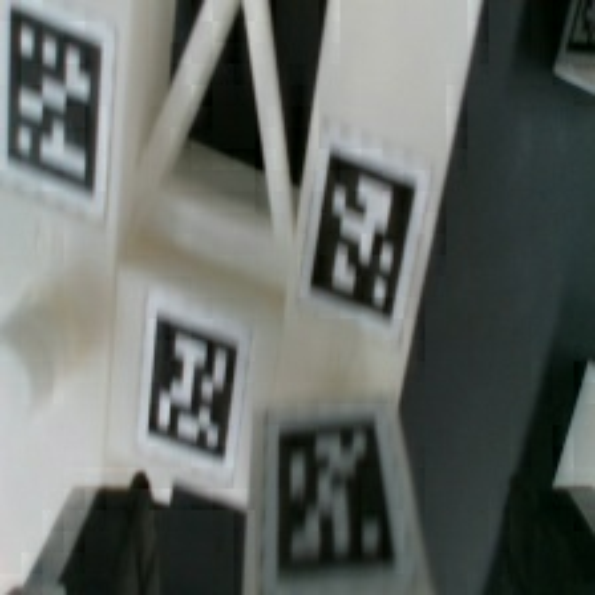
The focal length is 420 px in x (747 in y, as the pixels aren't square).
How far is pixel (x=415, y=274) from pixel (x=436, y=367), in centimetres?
Close to 12.0 centimetres.
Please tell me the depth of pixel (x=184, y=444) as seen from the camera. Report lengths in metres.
Depth: 0.107 metres.
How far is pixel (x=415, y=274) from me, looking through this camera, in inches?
Depth: 3.8 inches.
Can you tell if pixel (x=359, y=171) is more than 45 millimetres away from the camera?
yes
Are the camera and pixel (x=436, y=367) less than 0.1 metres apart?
no
